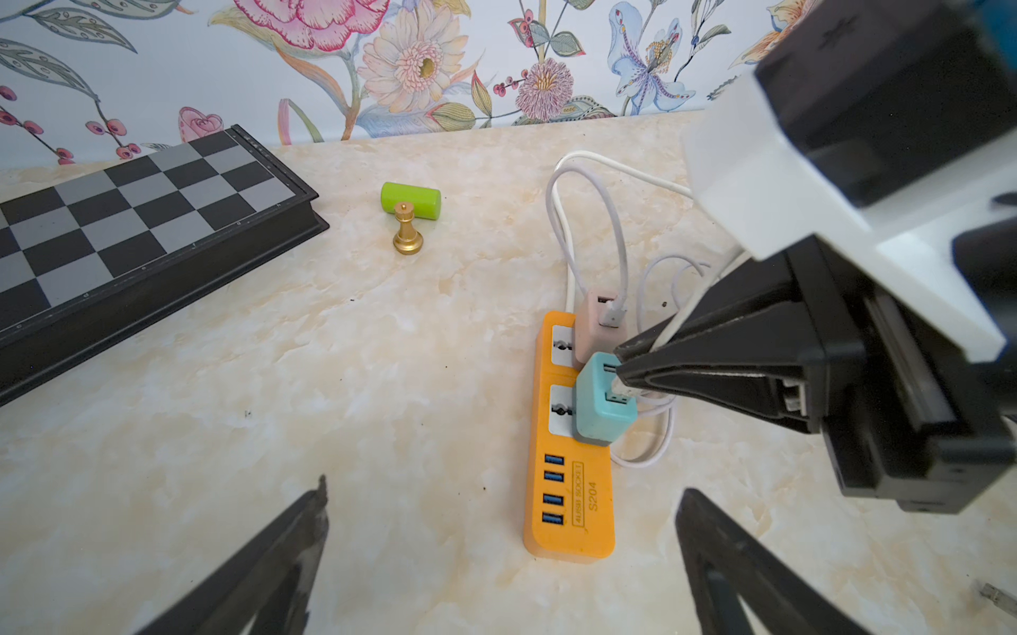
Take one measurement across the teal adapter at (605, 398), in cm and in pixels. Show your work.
Actual size ≈ 5.4 cm
Edges: (605, 353), (605, 444)
Size in the image = 444 - 353 = 91 px
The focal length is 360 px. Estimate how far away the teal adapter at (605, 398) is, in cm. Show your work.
Depth = focal length * actual size / size in the image = 360 * 5.4 / 91 = 21.4 cm
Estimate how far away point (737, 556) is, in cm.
7.2
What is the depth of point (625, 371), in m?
0.164
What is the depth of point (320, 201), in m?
0.387
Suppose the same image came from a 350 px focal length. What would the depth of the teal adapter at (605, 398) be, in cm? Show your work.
Depth = focal length * actual size / size in the image = 350 * 5.4 / 91 = 20.8 cm
